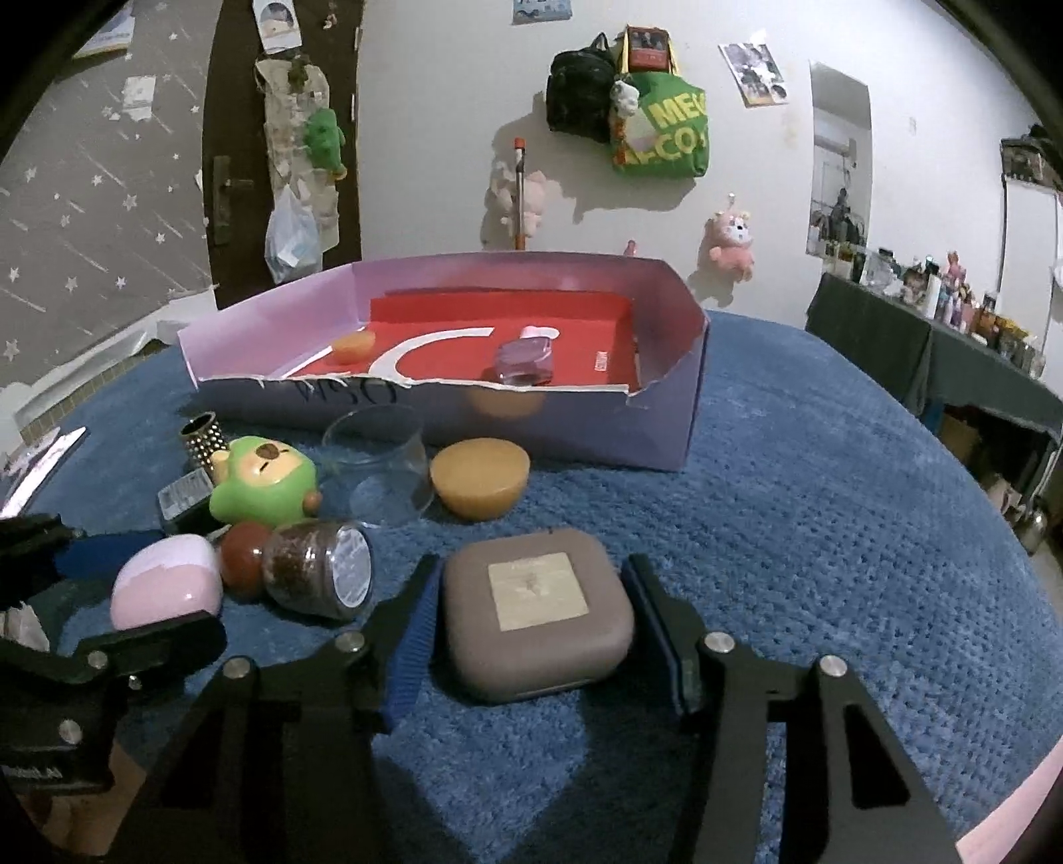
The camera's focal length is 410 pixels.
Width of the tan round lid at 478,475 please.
Best guess: 3.5 centimeters.
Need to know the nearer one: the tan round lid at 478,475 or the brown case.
Should be the brown case.
